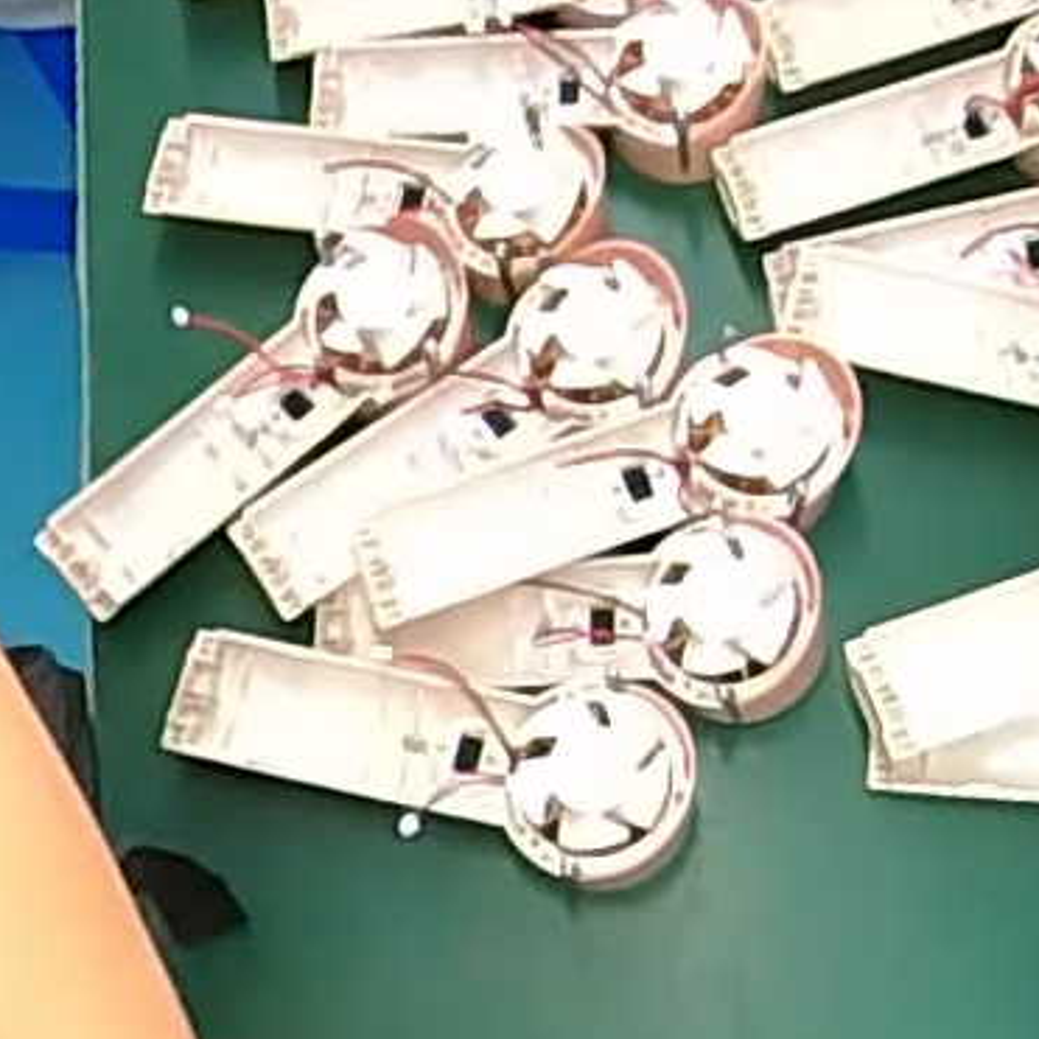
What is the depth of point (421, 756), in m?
0.521
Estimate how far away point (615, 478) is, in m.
0.557
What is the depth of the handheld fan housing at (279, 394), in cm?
58.5
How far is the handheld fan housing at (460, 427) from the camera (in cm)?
57.8
